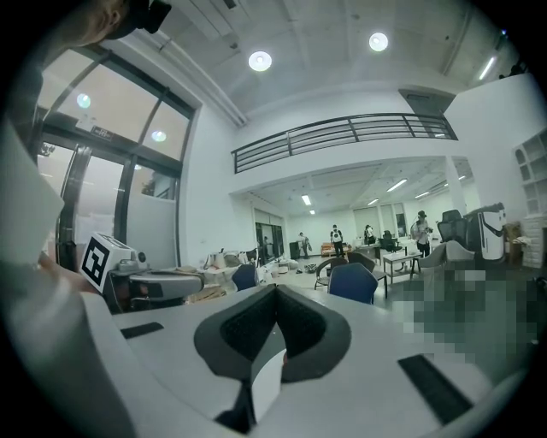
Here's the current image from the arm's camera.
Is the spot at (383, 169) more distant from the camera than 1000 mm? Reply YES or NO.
YES.
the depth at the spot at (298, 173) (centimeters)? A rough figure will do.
286 cm.
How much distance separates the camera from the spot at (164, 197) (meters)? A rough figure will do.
2.28 m.
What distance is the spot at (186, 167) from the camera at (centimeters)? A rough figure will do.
240 cm.
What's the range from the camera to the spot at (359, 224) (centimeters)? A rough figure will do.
649 cm.
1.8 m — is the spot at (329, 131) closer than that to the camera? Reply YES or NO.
NO.
